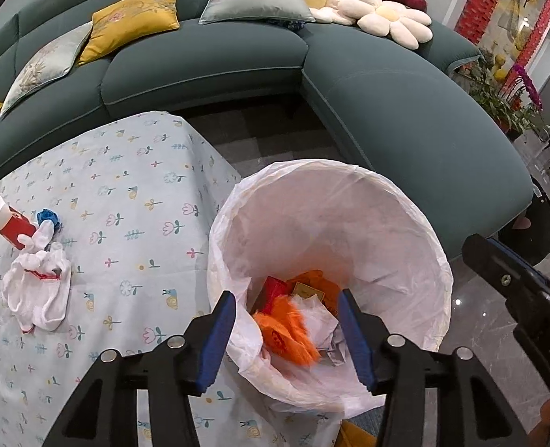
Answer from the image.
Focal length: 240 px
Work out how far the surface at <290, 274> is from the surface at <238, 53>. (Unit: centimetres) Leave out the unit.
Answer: 67.6
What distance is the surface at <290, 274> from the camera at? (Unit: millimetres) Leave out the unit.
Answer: 415
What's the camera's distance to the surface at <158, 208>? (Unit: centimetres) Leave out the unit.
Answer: 24.3
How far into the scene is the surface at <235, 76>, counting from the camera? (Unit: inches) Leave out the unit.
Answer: 26.6
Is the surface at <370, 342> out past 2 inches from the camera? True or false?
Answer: True.
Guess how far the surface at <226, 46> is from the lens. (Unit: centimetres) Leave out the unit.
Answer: 60.8
